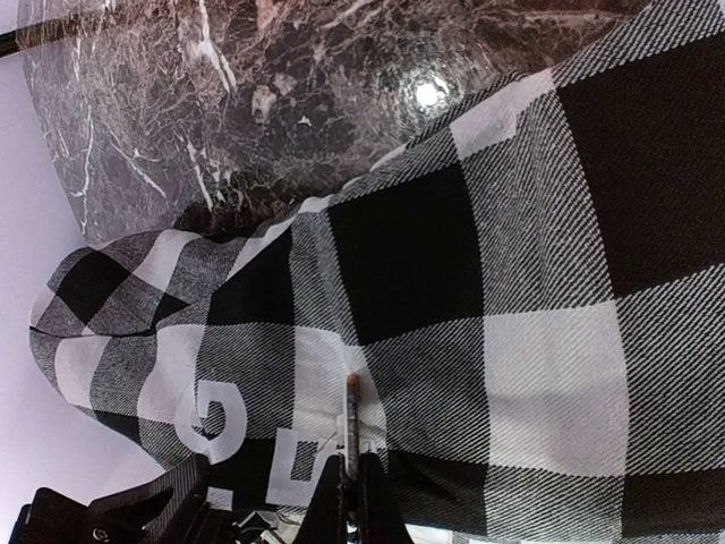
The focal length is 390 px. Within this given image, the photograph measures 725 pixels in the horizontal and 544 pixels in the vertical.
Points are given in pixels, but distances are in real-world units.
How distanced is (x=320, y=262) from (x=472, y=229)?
45 mm

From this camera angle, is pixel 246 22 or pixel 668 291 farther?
pixel 246 22

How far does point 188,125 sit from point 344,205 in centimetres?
11.8

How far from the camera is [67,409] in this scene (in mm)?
454

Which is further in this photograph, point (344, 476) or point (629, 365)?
point (344, 476)

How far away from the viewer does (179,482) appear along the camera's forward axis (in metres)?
0.10

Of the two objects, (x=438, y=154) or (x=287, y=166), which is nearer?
(x=438, y=154)

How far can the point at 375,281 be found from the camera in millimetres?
101

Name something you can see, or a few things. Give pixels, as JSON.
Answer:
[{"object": "brooch", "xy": [352, 414]}]

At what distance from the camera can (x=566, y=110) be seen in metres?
0.06

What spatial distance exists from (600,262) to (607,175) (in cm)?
1.6

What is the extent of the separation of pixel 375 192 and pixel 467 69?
1.60 inches

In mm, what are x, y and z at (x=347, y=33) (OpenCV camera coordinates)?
(-1, -71, 101)

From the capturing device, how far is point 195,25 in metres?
0.14

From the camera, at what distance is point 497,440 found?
81 mm

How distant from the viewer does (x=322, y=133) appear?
0.13 m

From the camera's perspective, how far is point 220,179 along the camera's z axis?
6.98 inches

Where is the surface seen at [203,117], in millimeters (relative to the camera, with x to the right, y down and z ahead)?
(-69, -72, 162)
